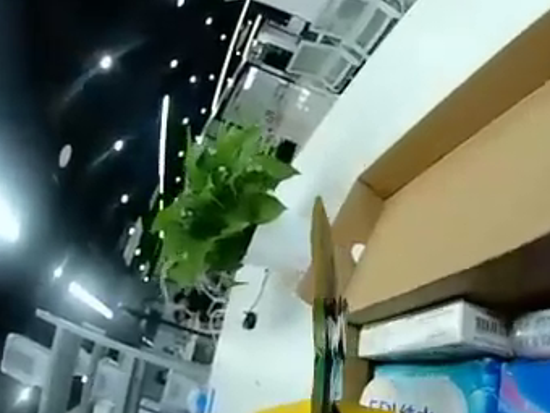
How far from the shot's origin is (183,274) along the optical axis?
699 millimetres

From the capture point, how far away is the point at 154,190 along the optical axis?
497.5cm

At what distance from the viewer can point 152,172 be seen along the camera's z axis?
4.77m

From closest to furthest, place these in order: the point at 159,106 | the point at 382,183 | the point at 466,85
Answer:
the point at 466,85 < the point at 382,183 < the point at 159,106

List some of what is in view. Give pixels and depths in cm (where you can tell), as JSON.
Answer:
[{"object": "white carton", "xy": [434, 329], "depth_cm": 18.6}, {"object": "green plant", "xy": [217, 204], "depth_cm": 62.5}, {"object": "shoe box", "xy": [531, 178], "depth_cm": 14.0}, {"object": "pouch", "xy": [324, 310]}]

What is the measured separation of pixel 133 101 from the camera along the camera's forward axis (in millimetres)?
3722

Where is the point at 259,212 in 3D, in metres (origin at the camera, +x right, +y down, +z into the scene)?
(-0.028, 0.012, 0.630)

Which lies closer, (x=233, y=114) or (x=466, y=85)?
(x=466, y=85)

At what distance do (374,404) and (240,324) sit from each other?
3.379ft

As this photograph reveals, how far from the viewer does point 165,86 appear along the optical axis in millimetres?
4350

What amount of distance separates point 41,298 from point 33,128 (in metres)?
1.57

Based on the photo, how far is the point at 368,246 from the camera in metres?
0.31

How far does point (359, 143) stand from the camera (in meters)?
0.67

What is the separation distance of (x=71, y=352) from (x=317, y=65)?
297.6 cm

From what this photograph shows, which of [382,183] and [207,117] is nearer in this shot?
[382,183]

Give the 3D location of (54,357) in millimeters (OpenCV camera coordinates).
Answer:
(-1526, 932, 1779)

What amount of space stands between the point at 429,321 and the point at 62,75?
3.30 m

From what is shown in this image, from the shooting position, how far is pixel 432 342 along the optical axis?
18.3cm
